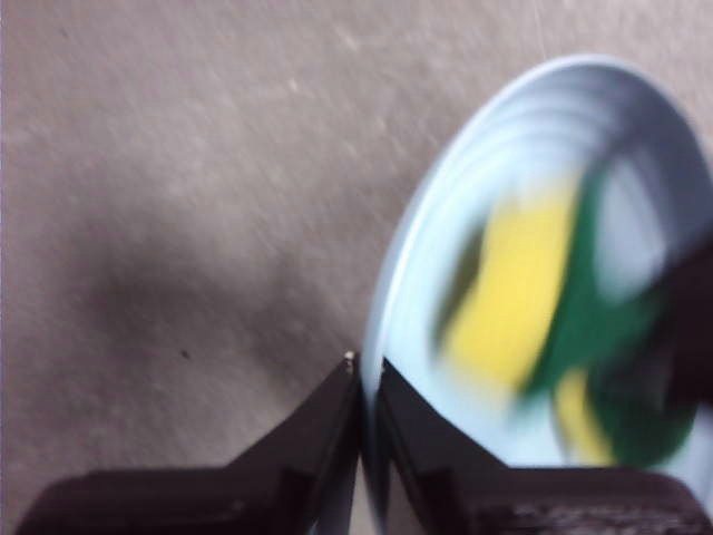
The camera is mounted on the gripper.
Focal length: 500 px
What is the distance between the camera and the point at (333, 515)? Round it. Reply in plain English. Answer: I'd say 9 cm.
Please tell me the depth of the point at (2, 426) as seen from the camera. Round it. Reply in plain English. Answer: 24 cm or so.
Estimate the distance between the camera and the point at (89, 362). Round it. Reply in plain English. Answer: I'd estimate 26 cm.
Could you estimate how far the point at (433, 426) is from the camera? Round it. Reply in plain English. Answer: 9 cm, roughly.
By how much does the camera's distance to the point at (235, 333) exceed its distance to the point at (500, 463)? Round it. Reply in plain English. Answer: It's 21 cm deeper.
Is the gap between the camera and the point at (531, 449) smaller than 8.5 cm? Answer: no
